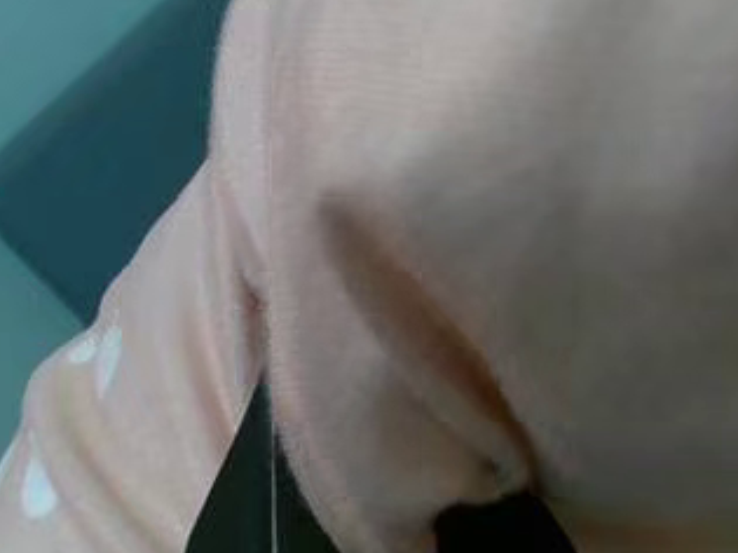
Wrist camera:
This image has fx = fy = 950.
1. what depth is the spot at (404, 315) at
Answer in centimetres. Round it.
6cm
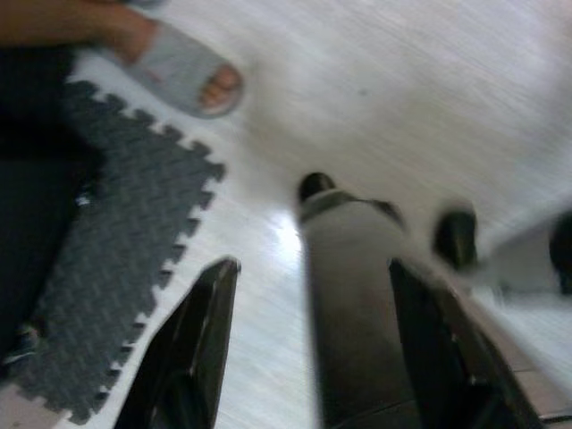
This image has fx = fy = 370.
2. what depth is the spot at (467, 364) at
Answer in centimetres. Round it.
7cm
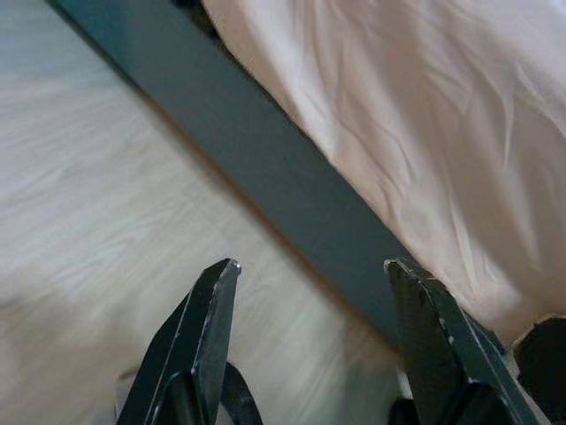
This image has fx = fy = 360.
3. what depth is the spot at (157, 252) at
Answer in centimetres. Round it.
51cm
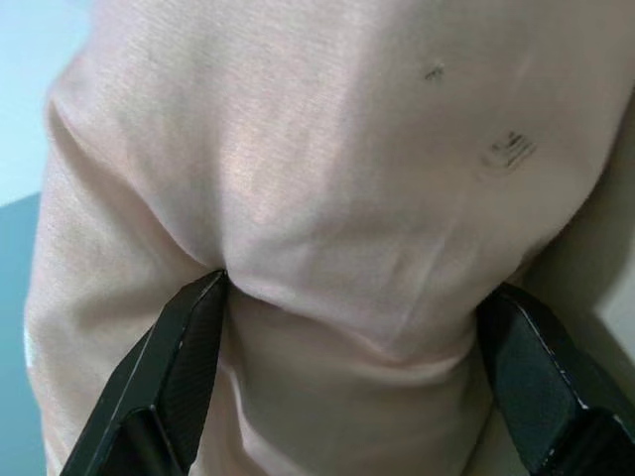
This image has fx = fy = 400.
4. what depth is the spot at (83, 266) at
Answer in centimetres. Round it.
9cm
